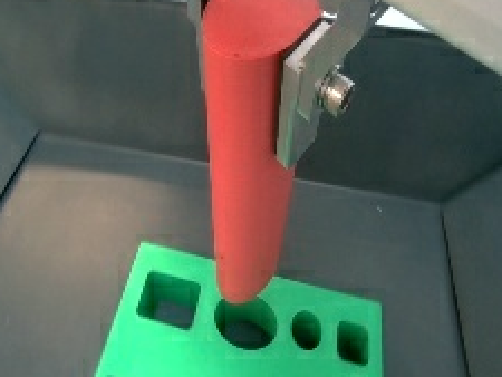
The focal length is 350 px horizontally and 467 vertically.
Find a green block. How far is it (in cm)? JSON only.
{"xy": [304, 362], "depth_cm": 28.7}
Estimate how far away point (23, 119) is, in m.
0.471
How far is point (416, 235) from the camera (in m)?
0.400
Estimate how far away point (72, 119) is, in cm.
45.8
